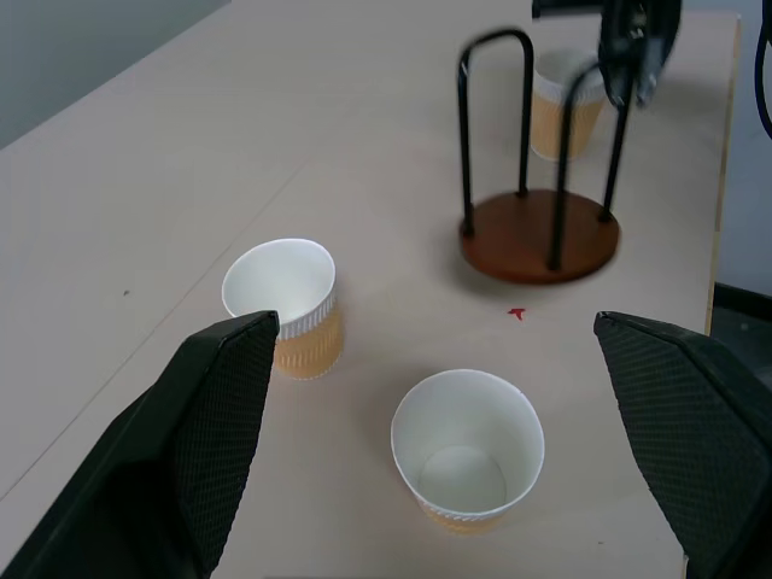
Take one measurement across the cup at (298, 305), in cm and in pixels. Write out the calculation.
Real size ~ 9.6 cm
Edges: (250, 250), (339, 353)
Size in pixels = sqrt((339 - 250)**2 + (353 - 250)**2) = 136 px
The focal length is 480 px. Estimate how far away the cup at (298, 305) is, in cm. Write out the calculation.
Depth = focal length * real size / size in pixels = 480 * 9.6 / 136 = 33.9 cm
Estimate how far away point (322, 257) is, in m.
0.30
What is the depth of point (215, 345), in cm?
7.6
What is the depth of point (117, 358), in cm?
37.5
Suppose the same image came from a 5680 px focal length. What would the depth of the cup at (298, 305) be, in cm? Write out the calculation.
Depth = focal length * real size / size in pixels = 5680 * 9.6 / 136 = 400.9 cm
